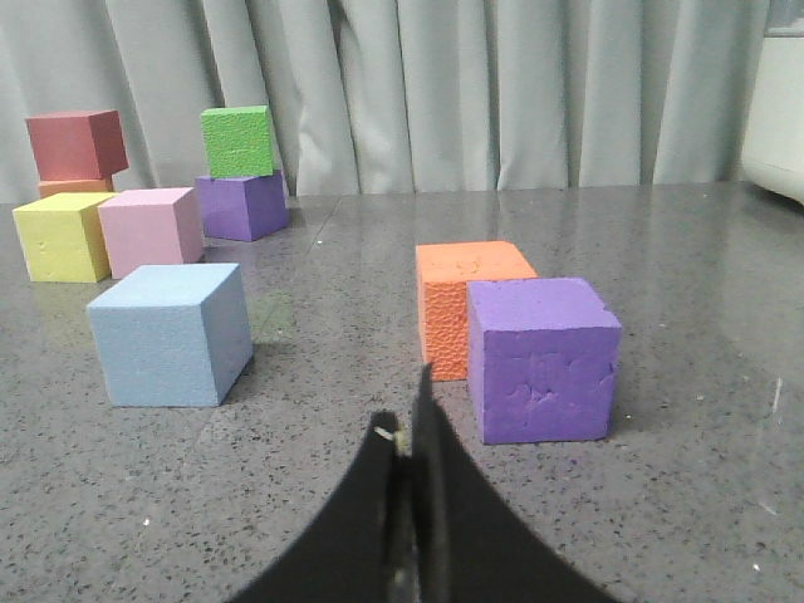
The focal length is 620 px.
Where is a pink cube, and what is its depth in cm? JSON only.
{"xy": [152, 226], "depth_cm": 50.2}
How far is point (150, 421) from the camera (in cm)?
31.9
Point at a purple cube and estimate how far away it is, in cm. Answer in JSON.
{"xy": [543, 333], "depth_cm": 26.4}
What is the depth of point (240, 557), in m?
0.230
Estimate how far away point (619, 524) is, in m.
0.236
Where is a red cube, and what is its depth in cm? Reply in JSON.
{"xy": [77, 145], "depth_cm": 58.9}
